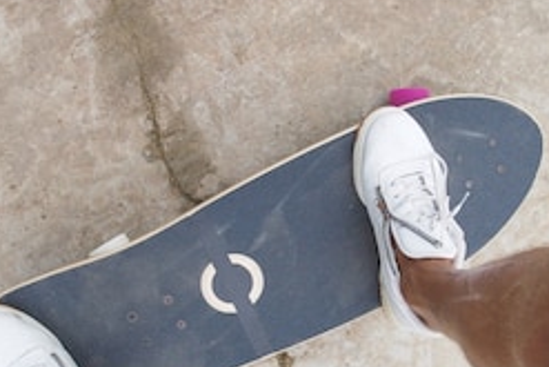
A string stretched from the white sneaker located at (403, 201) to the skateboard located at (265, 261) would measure 19.6 cm.
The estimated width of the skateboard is 21.5 cm.
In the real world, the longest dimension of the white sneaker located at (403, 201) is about 28.4 cm.
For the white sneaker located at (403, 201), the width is 10.2 cm.
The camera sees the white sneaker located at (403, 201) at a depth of 112.7 cm.
